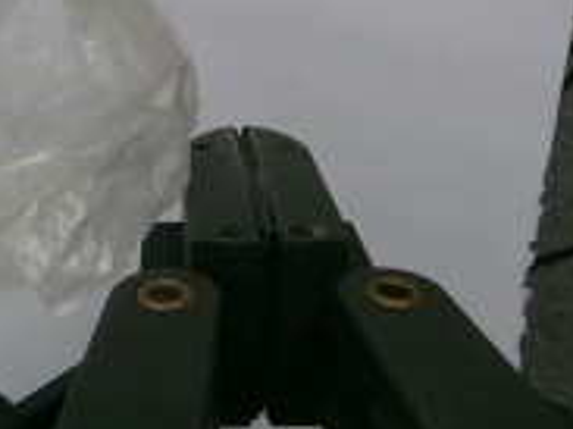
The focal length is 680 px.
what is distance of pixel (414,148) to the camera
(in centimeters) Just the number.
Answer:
18.6
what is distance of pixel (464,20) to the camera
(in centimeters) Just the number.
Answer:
20.6
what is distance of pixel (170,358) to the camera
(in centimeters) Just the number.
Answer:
6.5
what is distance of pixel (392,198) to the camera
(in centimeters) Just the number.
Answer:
17.9
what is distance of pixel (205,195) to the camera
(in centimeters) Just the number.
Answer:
9.1
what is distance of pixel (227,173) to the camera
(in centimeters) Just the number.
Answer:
9.8
